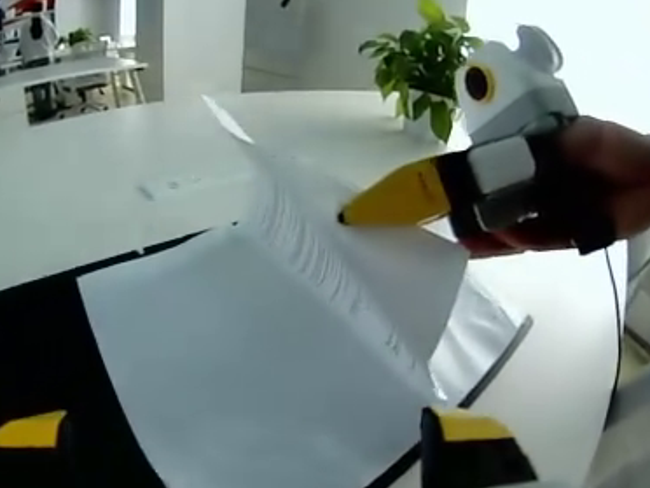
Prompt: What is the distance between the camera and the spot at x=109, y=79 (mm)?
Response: 3085 millimeters.

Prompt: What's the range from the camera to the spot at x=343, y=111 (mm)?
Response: 1086 millimeters or so.

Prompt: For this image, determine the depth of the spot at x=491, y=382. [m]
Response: Roughly 0.287 meters.

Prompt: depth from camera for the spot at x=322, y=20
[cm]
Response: Around 274.2 centimeters.

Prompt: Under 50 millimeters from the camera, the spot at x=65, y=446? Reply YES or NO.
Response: NO

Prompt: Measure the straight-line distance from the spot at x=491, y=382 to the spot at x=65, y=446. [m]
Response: ~0.316 meters

